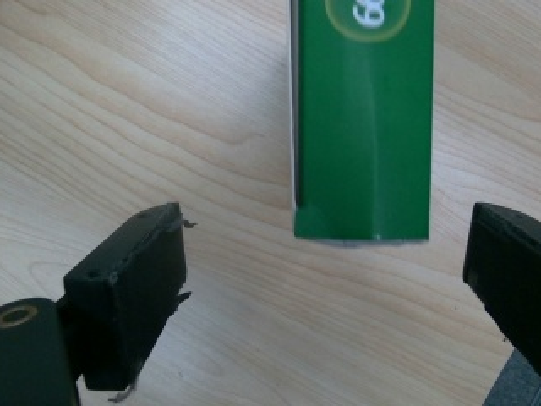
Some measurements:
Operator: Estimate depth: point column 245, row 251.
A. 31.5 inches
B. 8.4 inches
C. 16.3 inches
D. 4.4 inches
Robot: B.
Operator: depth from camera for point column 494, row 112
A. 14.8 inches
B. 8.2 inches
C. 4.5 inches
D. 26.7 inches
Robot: B.
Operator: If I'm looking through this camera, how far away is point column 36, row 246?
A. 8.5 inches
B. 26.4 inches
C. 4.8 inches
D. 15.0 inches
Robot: A.
